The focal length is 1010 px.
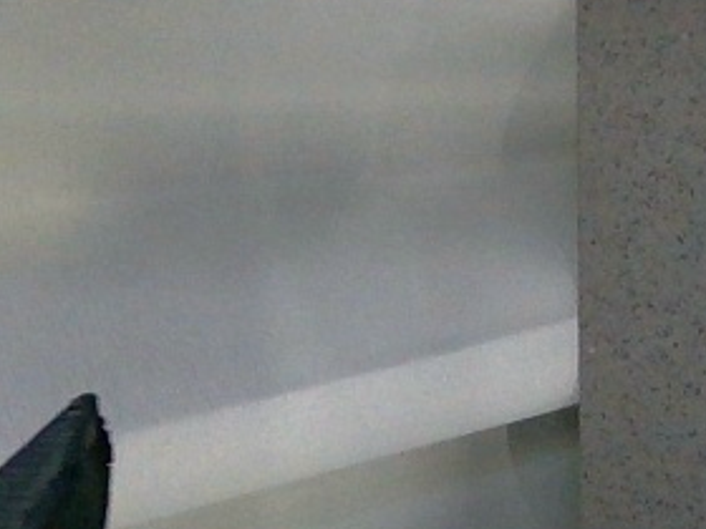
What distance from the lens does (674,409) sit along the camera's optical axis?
378mm

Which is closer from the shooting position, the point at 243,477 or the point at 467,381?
the point at 243,477

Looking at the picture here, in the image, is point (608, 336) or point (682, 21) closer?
point (682, 21)

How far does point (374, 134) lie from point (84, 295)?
0.120 metres

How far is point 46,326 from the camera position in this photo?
0.285 meters

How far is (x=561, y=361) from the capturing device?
0.408m

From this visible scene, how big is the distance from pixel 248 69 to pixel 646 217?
0.161 m

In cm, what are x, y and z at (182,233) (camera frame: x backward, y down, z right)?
(-31.5, -1.0, -5.4)

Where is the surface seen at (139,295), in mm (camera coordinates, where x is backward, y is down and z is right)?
(-304, 9, -65)

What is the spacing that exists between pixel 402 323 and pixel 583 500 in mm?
125

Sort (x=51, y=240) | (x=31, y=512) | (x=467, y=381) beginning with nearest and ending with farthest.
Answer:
1. (x=31, y=512)
2. (x=51, y=240)
3. (x=467, y=381)

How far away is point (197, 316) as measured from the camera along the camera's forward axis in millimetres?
313

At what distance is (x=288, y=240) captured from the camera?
33.7 centimetres

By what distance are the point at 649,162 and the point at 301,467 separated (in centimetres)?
16.9

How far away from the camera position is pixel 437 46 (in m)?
0.369

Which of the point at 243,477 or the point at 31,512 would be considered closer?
the point at 31,512

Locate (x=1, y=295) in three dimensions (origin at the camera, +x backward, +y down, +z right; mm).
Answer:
(-279, 9, -99)

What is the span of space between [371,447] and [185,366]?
8.3 centimetres

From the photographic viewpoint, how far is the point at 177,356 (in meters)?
0.305

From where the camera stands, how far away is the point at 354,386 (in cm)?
34.1

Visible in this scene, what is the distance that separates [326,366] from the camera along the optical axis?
13.19 inches

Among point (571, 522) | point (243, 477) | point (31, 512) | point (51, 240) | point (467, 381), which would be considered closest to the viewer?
point (31, 512)

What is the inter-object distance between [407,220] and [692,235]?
0.102m
